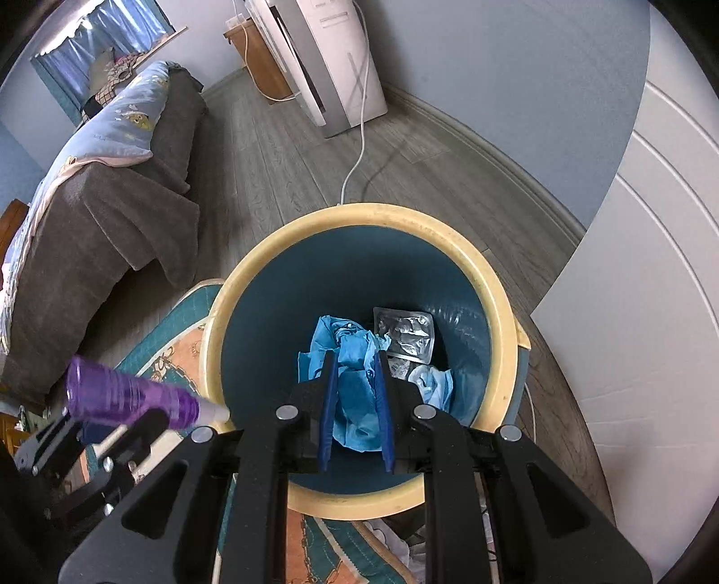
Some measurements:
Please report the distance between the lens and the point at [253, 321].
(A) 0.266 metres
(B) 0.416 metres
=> (A) 0.266 metres
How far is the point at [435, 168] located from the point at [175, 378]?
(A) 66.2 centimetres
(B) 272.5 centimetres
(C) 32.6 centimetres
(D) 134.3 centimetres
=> (A) 66.2 centimetres
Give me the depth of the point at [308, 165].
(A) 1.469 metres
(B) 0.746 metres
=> (B) 0.746 metres
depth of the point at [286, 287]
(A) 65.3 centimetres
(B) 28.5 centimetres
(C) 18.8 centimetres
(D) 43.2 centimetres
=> (B) 28.5 centimetres
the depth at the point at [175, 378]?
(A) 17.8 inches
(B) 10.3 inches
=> (B) 10.3 inches
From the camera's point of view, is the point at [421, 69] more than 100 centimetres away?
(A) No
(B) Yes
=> (A) No
